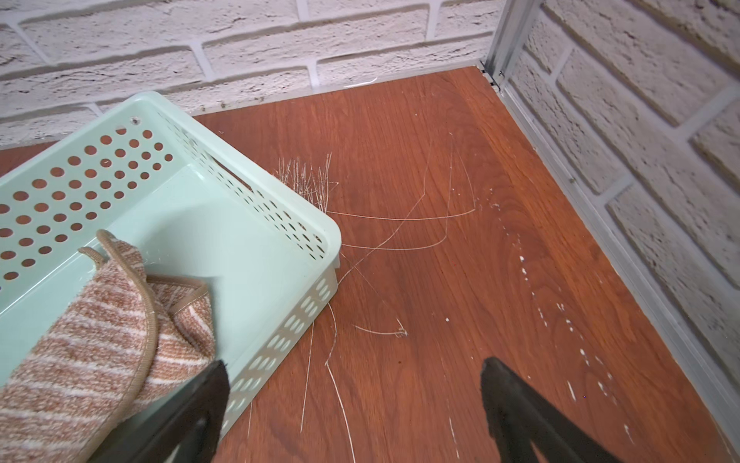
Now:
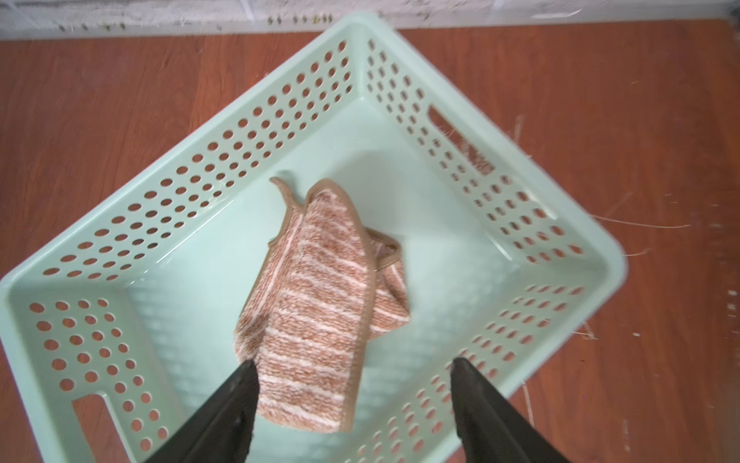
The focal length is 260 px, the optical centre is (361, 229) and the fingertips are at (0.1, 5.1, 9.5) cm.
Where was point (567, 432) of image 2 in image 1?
[392, 455]
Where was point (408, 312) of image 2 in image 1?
[206, 354]
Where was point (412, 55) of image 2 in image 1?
[188, 119]
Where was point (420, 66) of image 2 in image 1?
[193, 126]
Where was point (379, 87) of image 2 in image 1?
[192, 153]
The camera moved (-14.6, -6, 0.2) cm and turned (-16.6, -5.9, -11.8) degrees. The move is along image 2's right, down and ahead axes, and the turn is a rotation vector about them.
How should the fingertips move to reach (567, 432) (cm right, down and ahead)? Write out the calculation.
In image 1: (392, 455)
Lens distortion: small
Without the rotation = (392, 455) rotated by (16.6, 5.9, 11.8) degrees = (379, 352)
Disparity in x = 379 − 567 = -188 px
Pixels from centre = 379 − 361 = 18 px
Depth = (focal length × move right − pixels from centre × move ahead) / disparity = (260 × (-14.6) − 18 × 0.2) / (-188) = (-3796 − 3.6) / (-188) = -3799.6 / (-188) = 20.2 cm
Right of the camera ≈ 16.1 cm
Down from the camera ≈ 14.8 cm
Offset = (right, down, depth) − fingertips = (16.1, 14.8, 20.2) − (0.1, 5.1, 9.5) = (16.0, 9.7, 10.7) cm
Is that point where the fingertips would close? no
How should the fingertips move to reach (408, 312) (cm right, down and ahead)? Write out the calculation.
In image 1: (206, 354)
Lens distortion: small
Without the rotation = (206, 354) rotated by (16.6, 5.9, 11.8) degrees = (237, 240)
Disparity in x = 237 − 408 = -171 px
Pixels from centre = 237 − 361 = -124 px
Depth = (focal length × move right − pixels from centre × move ahead) / disparity = (260 × (-14.6) − (-124) × 0.2) / (-171) = (-3796 − (-24.8)) / (-171) = -3771.2 / (-171) = 22.1 cm
Right of the camera ≈ 4.0 cm
Down from the camera ≈ 6.6 cm
Offset = (right, down, depth) − fingertips = (4.0, 6.6, 22.1) − (0.1, 5.1, 9.5) = (3.9, 1.5, 12.6) cm
Is that point where the fingertips would close? no
